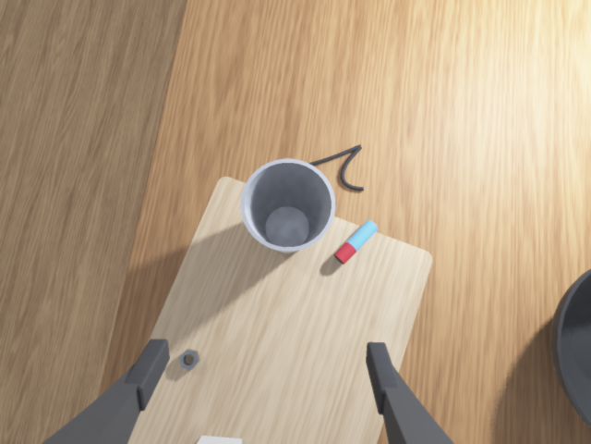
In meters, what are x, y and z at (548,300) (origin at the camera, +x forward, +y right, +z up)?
(0.386, 0.254, -0.078)

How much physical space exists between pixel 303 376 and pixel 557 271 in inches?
10.90

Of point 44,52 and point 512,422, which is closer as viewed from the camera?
point 512,422

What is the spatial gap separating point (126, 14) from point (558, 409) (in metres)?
1.756

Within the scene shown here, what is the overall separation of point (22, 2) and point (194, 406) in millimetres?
1814

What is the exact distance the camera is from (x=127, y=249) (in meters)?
1.328

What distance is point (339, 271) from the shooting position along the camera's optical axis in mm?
385

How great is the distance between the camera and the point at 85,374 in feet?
4.092

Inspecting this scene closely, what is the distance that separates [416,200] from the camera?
1.319 ft

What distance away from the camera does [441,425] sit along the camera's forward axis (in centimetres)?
36.1

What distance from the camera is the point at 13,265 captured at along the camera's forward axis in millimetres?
1308

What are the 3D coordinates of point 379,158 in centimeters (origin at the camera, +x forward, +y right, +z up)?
(41.0, 9.0, 6.7)

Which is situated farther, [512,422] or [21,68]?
[21,68]

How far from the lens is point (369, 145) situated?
0.412 metres

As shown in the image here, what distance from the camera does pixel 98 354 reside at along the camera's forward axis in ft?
4.133

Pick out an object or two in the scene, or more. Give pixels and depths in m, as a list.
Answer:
- cup (287, 204): 0.388 m
- battery (355, 241): 0.377 m
- nut (185, 363): 0.360 m

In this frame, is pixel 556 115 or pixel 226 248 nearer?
pixel 226 248

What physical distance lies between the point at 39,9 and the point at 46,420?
1.490 meters
